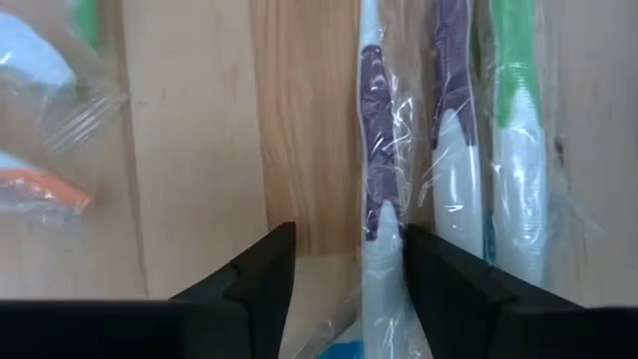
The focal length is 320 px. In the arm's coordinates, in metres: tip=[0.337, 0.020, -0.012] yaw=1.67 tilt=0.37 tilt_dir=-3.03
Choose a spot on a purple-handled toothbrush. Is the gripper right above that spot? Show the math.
Purple-handled toothbrush: pixel (377, 171)
Spot straight below the gripper: (350, 235)
Gap right in the picture ≈ 0.006 m
Gap up in the picture ≈ 0.021 m
Picture right, in the arm's axes = (cos(yaw), sin(yaw)) = (cos(1.67), sin(1.67)) = (-0.099, 0.995)
Picture up, in the arm's axes = (-sin(yaw), cos(yaw)) = (-0.995, -0.099)
Move = gap right · picture right + gap up · picture up = 0.006 · (-0.099, 0.995) + 0.021 · (-0.995, -0.099) = (-0.021, 0.004) m
Target = tip + move = (0.337, 0.020) + (-0.021, 0.004) = (0.316, 0.024) m
Length of the move = √((-0.021)² + 0.004²) = 0.021 m
Lined up (within 0.02 m)? 0.021 ≥ 0.02, so no
